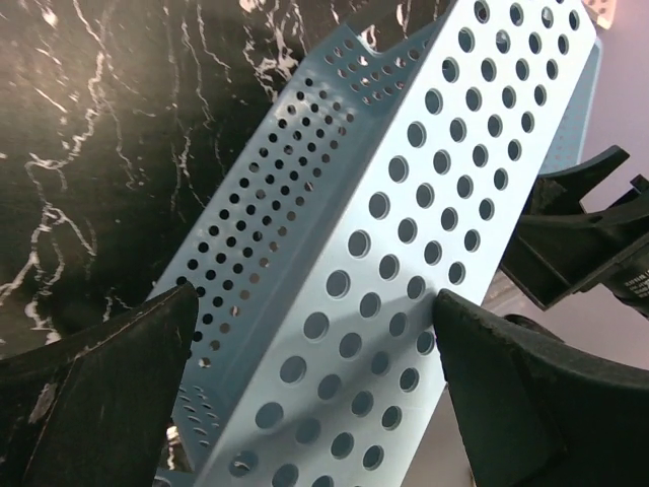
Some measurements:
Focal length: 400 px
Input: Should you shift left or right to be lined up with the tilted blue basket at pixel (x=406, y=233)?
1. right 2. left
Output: 1
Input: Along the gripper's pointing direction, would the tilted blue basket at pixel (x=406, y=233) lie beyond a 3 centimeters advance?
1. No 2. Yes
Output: 1
